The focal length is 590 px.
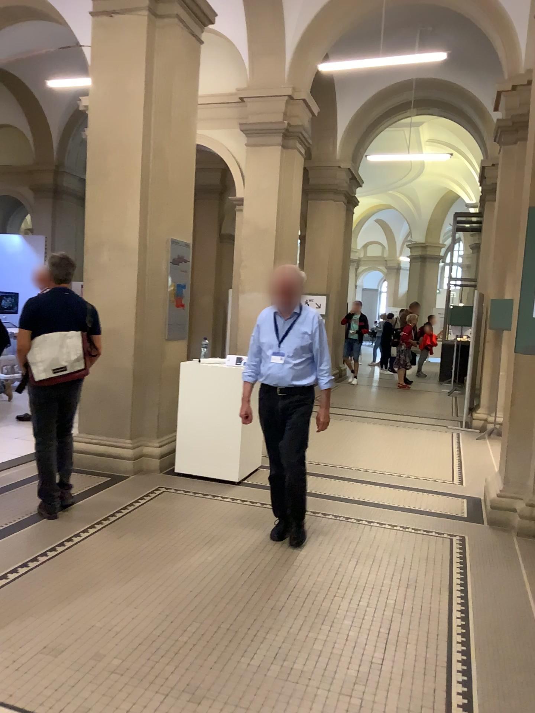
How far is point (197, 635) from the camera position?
8.81 feet

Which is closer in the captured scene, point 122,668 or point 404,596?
point 122,668

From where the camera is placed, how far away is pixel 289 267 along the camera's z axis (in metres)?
3.72

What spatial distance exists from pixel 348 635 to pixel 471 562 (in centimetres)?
128

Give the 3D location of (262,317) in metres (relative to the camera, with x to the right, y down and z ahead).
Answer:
(-0.04, -0.24, 3.93)

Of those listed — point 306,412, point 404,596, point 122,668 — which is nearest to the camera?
point 122,668

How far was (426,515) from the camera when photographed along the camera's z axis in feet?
14.8

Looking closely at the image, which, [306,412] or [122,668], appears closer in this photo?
[122,668]

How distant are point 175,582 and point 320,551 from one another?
3.20 ft

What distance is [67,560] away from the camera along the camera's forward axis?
3400 mm

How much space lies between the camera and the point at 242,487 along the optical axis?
4898 millimetres

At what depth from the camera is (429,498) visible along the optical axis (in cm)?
480

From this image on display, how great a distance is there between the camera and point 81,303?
13.2ft

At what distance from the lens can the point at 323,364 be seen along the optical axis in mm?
3895

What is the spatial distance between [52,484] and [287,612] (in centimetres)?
202

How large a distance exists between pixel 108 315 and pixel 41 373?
1.16 metres

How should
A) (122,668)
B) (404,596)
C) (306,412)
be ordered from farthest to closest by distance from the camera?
1. (306,412)
2. (404,596)
3. (122,668)

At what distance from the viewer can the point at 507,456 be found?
4.59 m

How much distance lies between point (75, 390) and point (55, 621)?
1.68m

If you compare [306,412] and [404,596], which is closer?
[404,596]

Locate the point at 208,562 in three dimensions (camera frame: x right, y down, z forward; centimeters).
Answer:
(-35, 121, 344)

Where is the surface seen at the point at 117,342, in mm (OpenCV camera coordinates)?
(-1271, -99, 4977)

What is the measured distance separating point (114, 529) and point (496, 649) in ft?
7.77
